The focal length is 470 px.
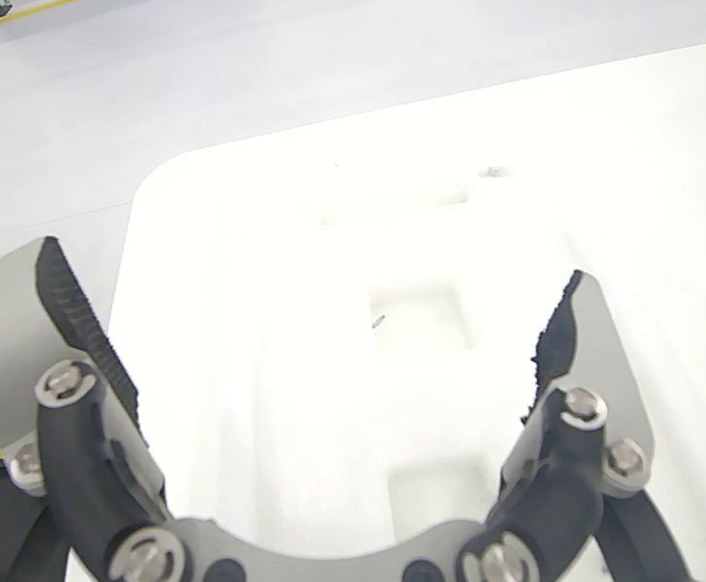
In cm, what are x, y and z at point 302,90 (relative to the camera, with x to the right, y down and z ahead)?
(-16.6, -65.6, 147.9)

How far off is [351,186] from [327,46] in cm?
152.0

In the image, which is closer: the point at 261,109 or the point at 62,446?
the point at 62,446

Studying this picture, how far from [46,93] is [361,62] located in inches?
54.25

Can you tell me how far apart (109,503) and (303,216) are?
0.254m

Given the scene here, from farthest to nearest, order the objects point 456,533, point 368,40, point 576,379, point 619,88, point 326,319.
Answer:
point 368,40 > point 619,88 > point 326,319 > point 576,379 > point 456,533

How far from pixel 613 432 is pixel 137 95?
1.964m

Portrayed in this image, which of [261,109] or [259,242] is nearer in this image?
[259,242]

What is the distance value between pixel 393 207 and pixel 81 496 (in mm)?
258

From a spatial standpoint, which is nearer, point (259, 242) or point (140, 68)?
point (259, 242)

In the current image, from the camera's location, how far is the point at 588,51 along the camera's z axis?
1366mm

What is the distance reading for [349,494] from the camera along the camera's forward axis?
0.212 meters

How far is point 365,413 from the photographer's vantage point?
231 millimetres

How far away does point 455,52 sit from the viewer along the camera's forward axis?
4.767ft

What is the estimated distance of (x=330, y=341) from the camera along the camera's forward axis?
0.254 meters

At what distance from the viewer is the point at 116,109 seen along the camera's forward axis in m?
1.643

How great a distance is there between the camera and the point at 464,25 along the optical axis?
1537 millimetres

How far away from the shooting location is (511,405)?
0.729 ft

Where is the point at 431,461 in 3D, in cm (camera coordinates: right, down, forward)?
(3.5, 7.6, 21.6)

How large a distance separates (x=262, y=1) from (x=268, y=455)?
7.049 feet

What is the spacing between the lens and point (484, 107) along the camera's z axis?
1.289 ft

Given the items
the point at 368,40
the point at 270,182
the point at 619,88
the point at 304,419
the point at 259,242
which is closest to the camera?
the point at 304,419

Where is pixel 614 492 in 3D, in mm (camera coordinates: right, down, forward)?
(46, 35, 85)
